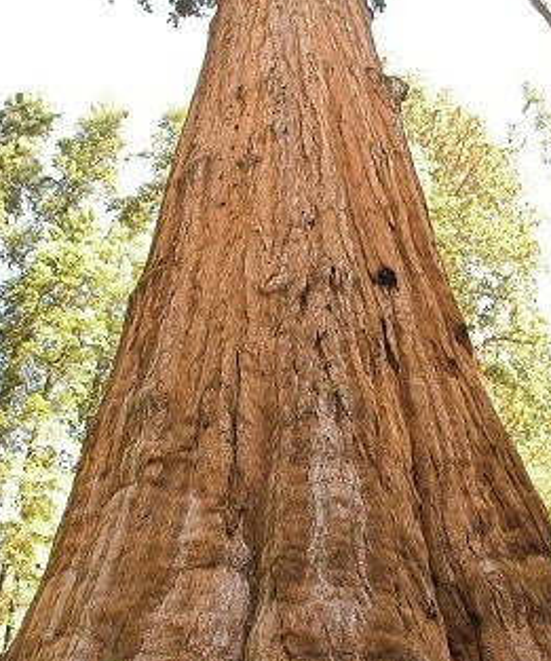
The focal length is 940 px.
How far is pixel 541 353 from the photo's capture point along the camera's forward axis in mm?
18010

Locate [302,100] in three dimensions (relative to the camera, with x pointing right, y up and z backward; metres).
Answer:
(0.21, 1.71, -7.01)

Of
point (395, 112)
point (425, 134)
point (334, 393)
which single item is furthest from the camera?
point (425, 134)

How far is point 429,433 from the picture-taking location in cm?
524

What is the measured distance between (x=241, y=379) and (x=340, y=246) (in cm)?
119

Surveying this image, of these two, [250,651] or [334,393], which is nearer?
[250,651]

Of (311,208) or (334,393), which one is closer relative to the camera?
(334,393)

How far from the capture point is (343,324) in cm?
538

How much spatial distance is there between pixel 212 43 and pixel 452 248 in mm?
8711

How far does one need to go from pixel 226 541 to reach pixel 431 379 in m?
1.67

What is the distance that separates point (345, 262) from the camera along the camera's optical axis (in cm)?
573

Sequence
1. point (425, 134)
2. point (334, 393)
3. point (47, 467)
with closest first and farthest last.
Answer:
1. point (334, 393)
2. point (47, 467)
3. point (425, 134)

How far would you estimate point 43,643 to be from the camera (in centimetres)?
450

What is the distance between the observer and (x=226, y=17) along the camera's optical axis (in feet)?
28.1

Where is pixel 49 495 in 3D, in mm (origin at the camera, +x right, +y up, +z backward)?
(-3578, -2618, -15084)

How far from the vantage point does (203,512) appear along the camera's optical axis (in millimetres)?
4658

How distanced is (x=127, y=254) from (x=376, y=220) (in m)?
11.6

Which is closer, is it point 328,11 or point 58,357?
point 328,11

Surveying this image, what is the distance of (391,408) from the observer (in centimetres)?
518

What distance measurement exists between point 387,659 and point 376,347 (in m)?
1.96

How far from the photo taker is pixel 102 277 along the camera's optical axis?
16563mm

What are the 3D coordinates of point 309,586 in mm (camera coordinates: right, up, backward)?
(152, -1135, -4167)

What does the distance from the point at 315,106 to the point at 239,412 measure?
2.90m
